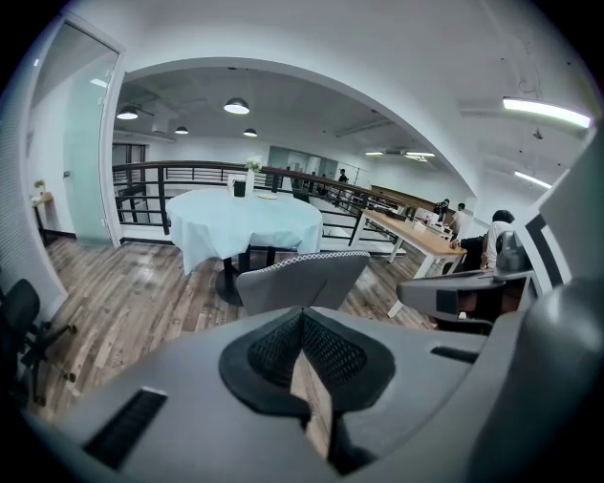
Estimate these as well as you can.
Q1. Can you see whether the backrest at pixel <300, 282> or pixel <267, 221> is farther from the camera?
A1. pixel <267, 221>

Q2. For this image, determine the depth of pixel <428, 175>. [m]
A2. 4.42m

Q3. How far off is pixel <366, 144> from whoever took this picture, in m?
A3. 5.70m

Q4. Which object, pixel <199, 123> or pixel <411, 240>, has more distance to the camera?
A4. pixel <199, 123>

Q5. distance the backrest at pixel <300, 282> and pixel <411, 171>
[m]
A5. 7.27m

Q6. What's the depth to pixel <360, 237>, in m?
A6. 2.50m

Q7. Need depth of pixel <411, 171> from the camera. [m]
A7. 4.94m

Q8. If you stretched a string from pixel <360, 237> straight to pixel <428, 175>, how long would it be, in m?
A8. 5.21m

